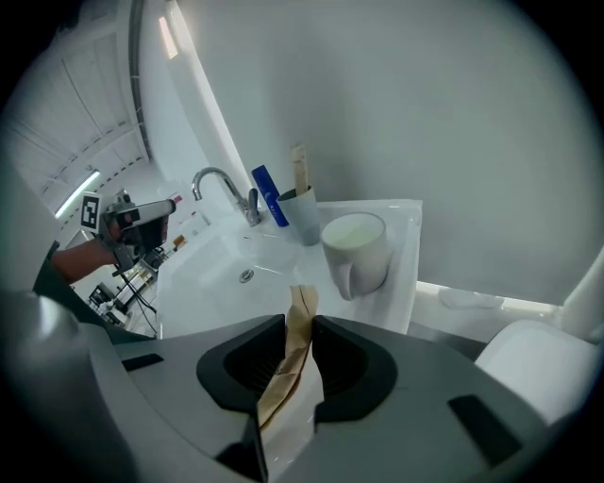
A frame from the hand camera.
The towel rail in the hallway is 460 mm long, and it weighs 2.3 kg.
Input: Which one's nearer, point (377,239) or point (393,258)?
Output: point (377,239)
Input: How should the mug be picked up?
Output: Grip it gently by its handle or sides and keep it upright so nothing inside spills.
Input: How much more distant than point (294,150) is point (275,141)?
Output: 7.9 inches
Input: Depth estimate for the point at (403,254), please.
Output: 7.3 inches
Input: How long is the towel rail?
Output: The towel rail is 460 mm long.
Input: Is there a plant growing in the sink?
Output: No, there isn't.
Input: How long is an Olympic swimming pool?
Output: 50 metres
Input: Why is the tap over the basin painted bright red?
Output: It isn't red; it's shiny silver.
